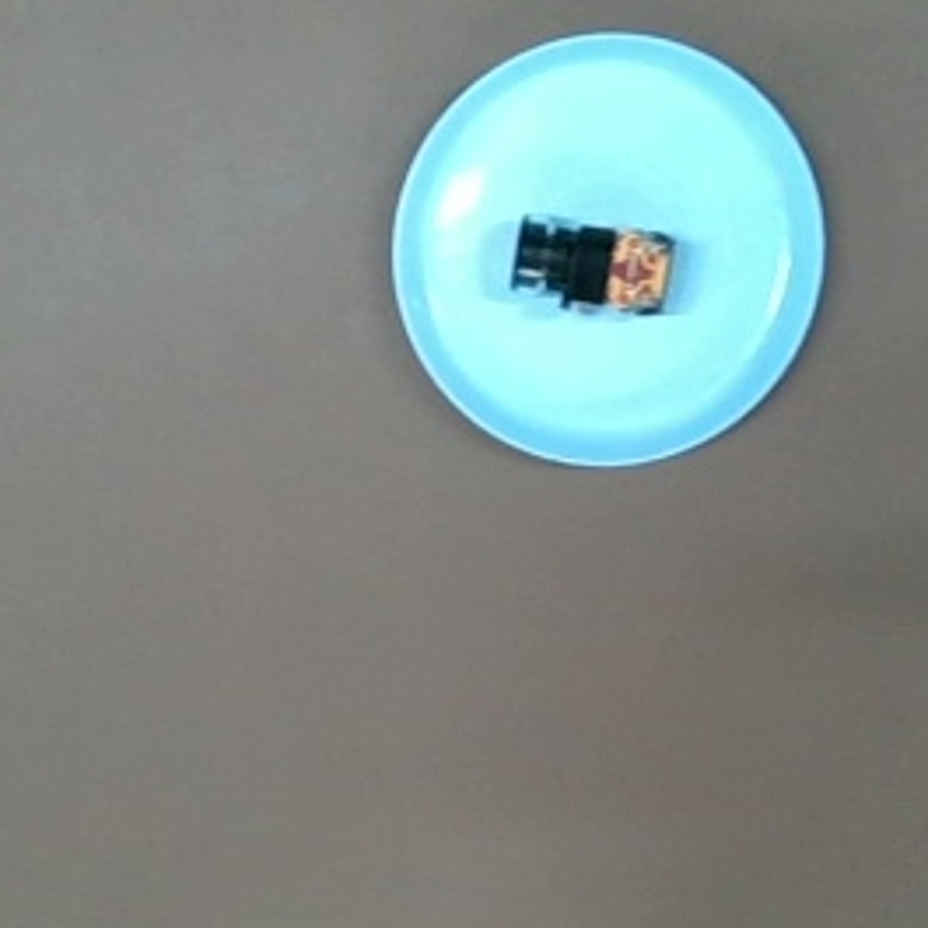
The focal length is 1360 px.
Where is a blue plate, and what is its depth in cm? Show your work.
Pixel: (600, 131)
Edges: (393, 250), (824, 250)
Apparent span = 824 - 393 = 431 px
Physical span ~ 18.7 cm
Depth = focal length * physical span / apparent span = 1360 * 18.7 / 431 = 59.0 cm
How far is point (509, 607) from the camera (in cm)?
64.6
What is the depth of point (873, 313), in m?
0.600
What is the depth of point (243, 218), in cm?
62.5
